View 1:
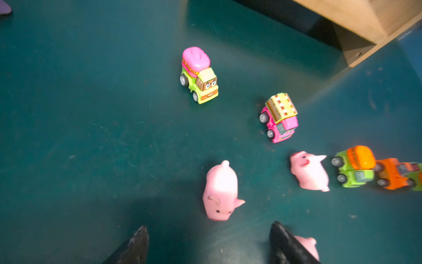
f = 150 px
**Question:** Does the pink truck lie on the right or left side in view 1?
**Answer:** right

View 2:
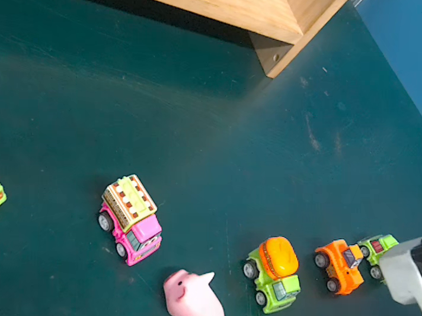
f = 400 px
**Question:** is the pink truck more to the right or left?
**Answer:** left

